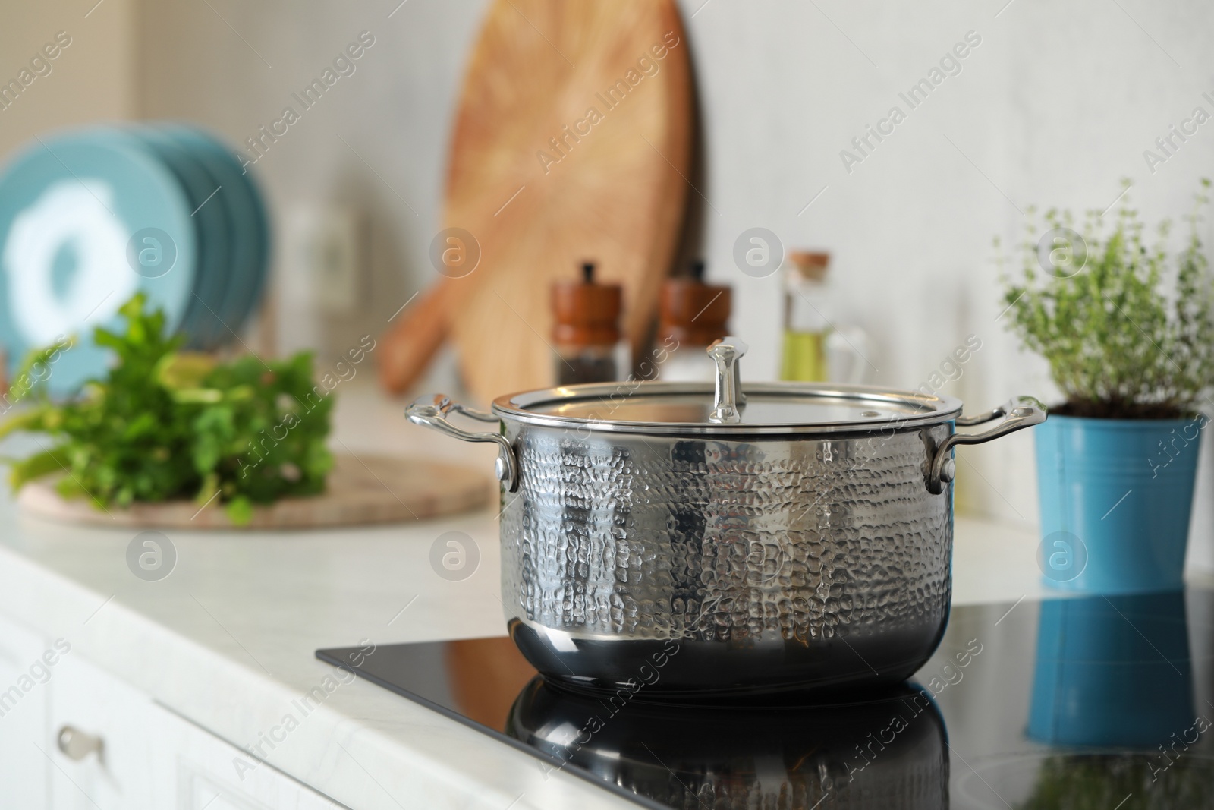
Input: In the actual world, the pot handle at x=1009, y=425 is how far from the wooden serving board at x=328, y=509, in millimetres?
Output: About 606 mm
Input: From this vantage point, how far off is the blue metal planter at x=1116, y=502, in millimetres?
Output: About 1199 mm
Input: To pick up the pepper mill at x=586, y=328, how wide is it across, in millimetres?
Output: About 49 mm
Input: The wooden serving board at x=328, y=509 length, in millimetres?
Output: About 329 mm
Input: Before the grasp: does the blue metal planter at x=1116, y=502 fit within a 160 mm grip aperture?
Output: Yes
